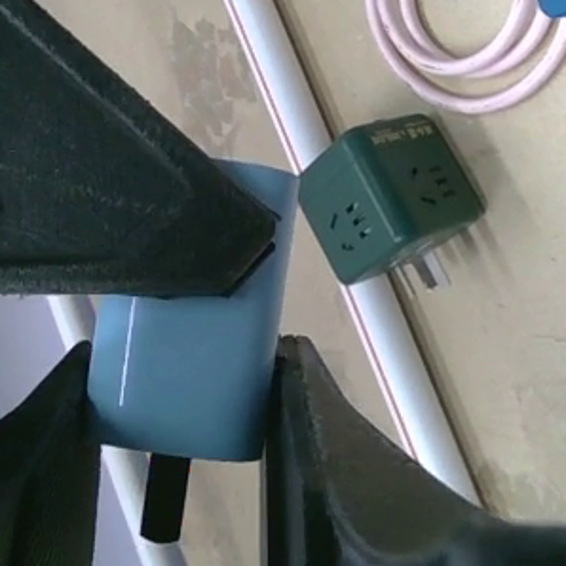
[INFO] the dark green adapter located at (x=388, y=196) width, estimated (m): 0.07
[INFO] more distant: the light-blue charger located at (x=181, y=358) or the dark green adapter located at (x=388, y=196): dark green adapter
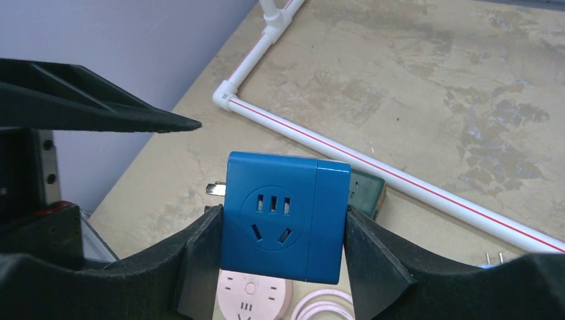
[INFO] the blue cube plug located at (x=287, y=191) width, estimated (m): 0.06
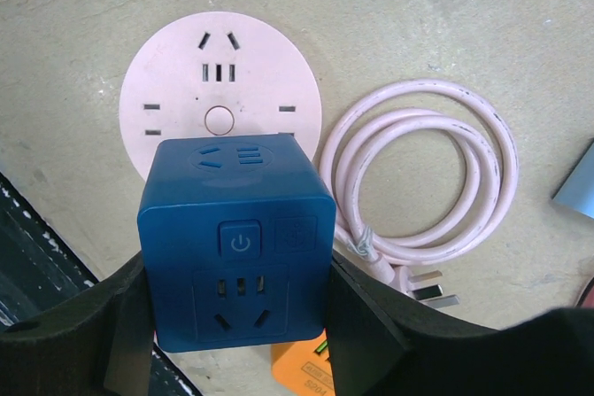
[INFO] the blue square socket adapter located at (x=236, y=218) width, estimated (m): 0.06
